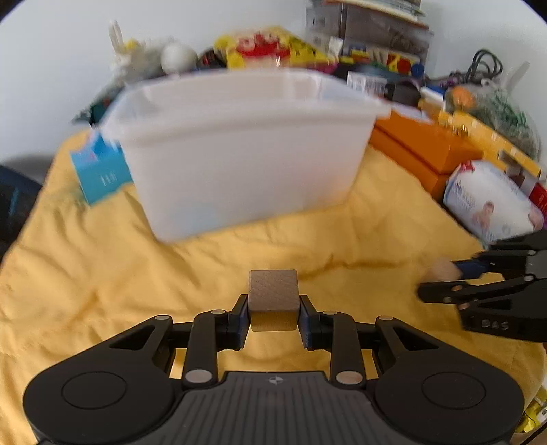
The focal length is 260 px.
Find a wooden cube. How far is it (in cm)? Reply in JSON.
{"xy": [272, 299], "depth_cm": 12.5}
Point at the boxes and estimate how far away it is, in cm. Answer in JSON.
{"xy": [421, 151], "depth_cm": 34.2}
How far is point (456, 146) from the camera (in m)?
0.294
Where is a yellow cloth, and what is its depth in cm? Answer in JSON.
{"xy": [102, 267], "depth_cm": 21.4}
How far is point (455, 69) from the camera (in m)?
0.415
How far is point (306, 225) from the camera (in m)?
0.274
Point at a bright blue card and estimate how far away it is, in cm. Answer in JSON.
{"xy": [98, 171], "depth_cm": 27.4}
